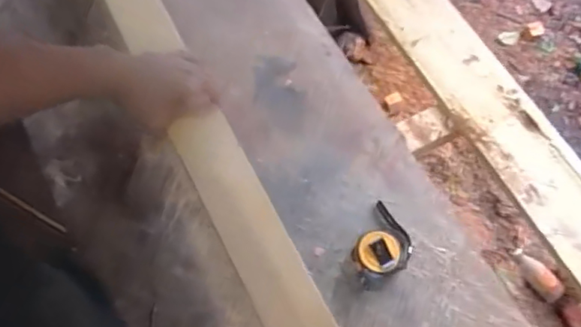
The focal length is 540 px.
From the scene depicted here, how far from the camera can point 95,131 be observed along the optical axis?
0.725 metres

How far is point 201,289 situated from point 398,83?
1321mm

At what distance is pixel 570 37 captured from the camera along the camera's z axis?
6.384 feet

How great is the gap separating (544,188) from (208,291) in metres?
0.532

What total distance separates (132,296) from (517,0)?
1.863 meters

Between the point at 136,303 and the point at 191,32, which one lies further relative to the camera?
the point at 191,32

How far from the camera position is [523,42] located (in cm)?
193.4

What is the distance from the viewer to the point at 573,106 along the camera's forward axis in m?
1.831

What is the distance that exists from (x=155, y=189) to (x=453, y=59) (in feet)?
1.747

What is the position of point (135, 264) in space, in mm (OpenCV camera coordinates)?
(-190, 123, 668)

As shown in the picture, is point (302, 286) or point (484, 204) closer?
point (302, 286)

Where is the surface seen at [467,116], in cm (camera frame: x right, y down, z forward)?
(28.7, -7.7, 86.0)

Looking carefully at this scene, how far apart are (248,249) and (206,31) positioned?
1.101 ft

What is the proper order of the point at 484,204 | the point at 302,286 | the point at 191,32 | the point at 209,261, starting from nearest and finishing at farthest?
the point at 302,286
the point at 209,261
the point at 191,32
the point at 484,204

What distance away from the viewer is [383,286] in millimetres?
685

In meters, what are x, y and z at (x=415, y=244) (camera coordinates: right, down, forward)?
(0.166, 0.108, 0.713)

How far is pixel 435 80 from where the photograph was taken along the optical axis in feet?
2.887

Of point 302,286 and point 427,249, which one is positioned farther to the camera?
point 427,249

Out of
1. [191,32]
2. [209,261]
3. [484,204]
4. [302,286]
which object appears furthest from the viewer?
[484,204]

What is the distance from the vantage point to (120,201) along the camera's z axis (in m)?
0.711

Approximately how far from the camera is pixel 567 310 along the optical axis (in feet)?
5.006

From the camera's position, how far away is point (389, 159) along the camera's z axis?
2.482 feet

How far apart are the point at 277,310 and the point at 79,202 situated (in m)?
0.300
